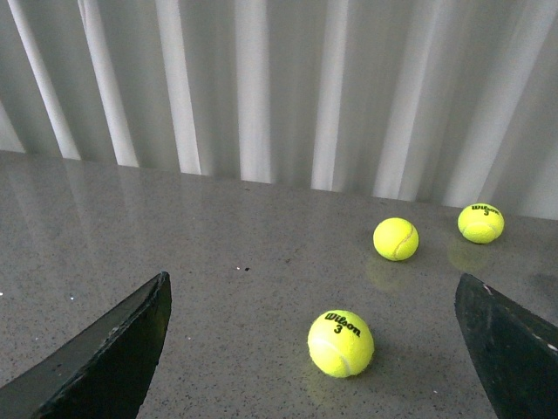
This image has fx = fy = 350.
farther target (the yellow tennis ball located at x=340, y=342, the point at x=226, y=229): the point at x=226, y=229
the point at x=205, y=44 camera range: 633mm
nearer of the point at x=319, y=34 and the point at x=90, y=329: the point at x=90, y=329
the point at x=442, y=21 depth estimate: 537mm
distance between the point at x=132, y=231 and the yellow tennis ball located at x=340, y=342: 403mm
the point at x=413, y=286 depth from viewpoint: 494mm
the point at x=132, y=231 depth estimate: 585mm
